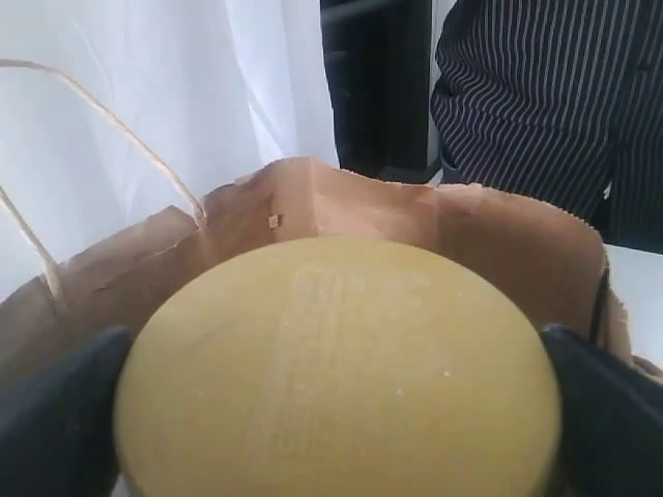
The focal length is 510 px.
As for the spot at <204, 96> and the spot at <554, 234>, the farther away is the spot at <204, 96>.
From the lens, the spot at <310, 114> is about 85.9 centimeters away.
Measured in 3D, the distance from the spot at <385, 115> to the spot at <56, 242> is 234.0 centimeters.
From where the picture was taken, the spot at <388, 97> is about 266.8 centimeters away.
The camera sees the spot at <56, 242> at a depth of 52.8 centimeters.
